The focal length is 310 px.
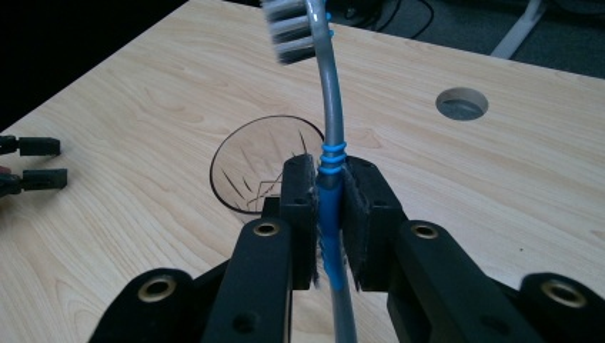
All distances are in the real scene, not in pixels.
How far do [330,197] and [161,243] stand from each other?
25.2cm

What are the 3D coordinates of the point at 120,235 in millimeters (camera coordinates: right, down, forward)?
(-183, 64, 311)

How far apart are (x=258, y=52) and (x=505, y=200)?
0.366m

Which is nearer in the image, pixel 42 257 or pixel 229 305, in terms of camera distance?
pixel 229 305

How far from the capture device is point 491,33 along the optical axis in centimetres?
136.6

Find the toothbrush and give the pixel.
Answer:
(328,129)

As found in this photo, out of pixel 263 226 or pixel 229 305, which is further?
pixel 263 226

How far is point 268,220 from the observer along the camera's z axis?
0.248 ft

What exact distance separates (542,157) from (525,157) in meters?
0.013

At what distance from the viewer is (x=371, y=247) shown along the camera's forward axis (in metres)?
0.078

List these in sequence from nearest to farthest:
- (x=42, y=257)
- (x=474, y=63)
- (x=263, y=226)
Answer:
1. (x=263, y=226)
2. (x=42, y=257)
3. (x=474, y=63)

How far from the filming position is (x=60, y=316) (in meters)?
0.273

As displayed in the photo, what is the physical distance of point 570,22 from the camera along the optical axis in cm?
131.6

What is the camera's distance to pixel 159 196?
33.1 centimetres

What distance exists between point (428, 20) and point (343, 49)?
1362 millimetres

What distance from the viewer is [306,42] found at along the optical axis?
0.091 meters

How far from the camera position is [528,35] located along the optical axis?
129.2 centimetres

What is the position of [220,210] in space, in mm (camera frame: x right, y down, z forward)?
(-80, 39, 304)
